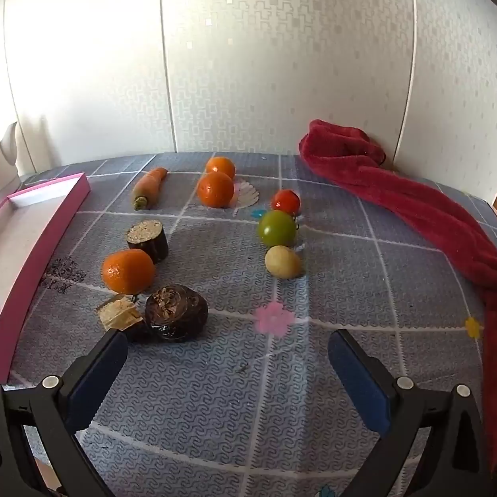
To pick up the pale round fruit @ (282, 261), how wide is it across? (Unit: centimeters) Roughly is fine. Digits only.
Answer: 3
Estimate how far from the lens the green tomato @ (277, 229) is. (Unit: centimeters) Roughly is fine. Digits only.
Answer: 20
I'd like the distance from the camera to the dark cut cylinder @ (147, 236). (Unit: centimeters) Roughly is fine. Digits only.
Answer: 20
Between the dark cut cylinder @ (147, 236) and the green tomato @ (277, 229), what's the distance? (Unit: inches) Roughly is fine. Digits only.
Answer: 4
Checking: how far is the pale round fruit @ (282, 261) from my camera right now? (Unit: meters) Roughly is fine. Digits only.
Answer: 0.18
